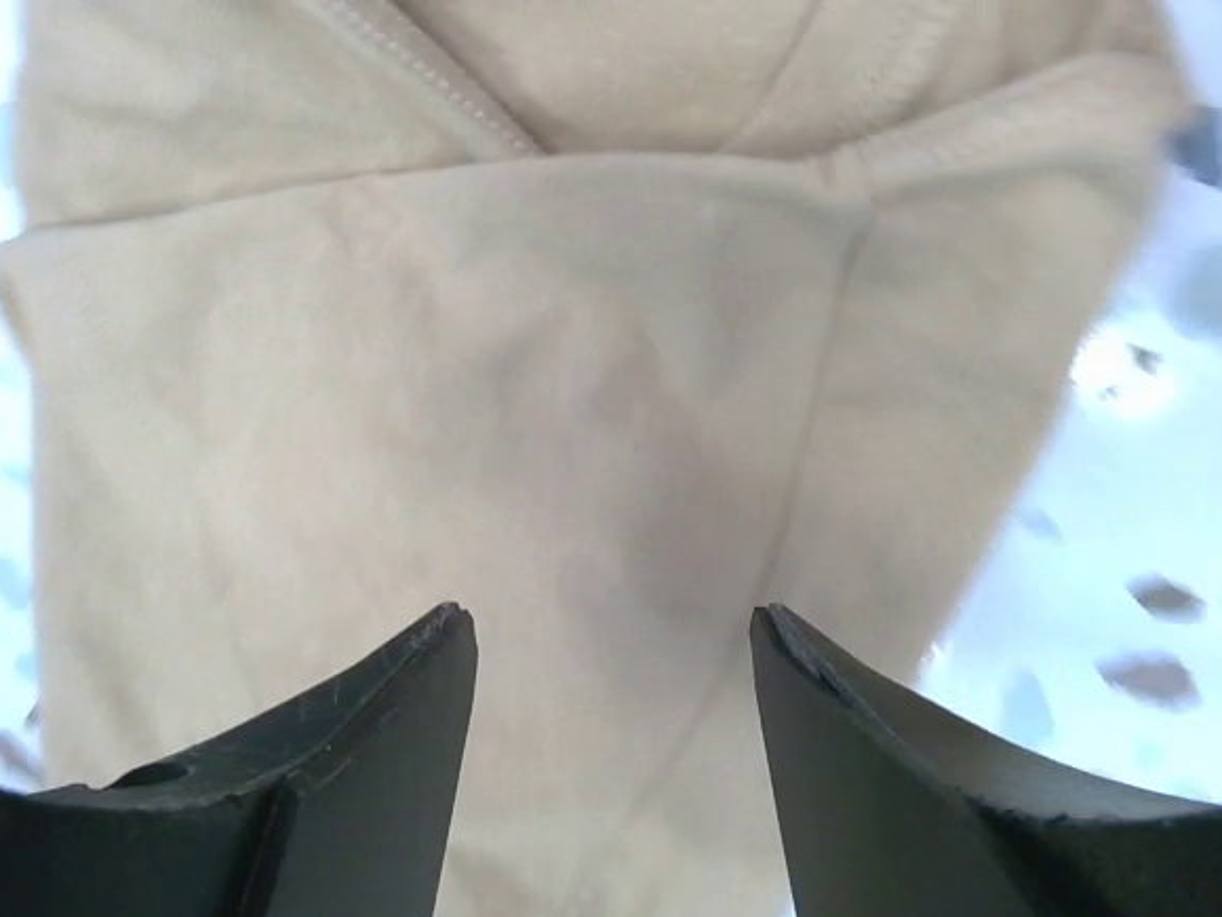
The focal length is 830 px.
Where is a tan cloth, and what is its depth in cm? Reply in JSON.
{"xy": [378, 359], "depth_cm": 19.1}
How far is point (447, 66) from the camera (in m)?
0.166
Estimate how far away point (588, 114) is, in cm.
16.6
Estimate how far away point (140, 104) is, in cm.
17.4
